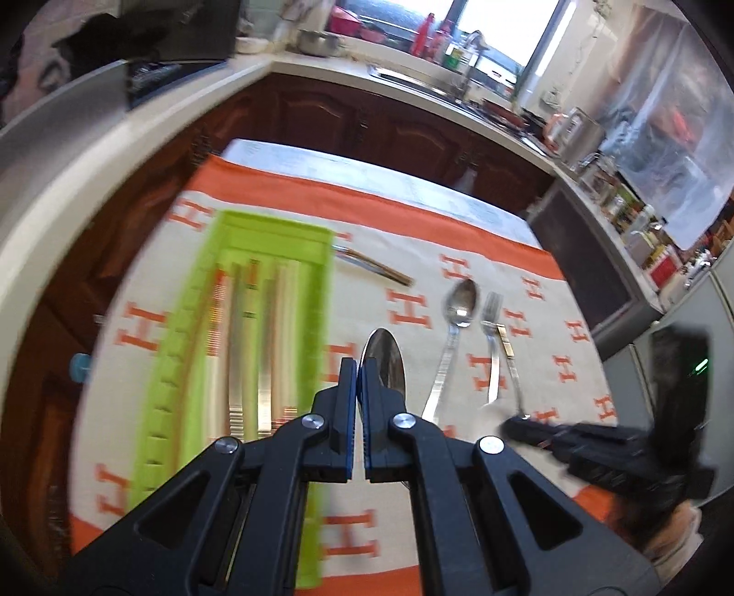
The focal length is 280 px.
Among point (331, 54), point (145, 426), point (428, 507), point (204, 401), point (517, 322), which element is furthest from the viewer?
point (331, 54)

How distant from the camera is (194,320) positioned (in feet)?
0.685

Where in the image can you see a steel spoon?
[383,362]

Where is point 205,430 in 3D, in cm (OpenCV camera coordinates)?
(-11.4, 10.5, 16.7)

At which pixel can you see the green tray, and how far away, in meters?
[257,330], 0.234 meters

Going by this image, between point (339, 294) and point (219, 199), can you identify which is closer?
point (339, 294)

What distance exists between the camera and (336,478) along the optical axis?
0.067 m

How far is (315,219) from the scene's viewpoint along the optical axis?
0.349 metres

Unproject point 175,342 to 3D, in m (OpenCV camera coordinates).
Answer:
(-0.138, 0.040, 0.176)

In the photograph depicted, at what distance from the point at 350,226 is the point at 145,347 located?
0.903 feet

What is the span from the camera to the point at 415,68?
102.9 cm

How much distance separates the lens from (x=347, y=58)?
38.18 inches

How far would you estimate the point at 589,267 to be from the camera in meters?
0.697

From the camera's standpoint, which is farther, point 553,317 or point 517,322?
point 553,317

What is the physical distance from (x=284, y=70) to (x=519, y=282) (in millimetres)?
821

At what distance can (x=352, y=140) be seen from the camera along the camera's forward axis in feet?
2.723

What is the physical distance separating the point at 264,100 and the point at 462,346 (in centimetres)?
86.8

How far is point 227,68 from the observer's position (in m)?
0.450

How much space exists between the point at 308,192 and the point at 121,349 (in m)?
0.308
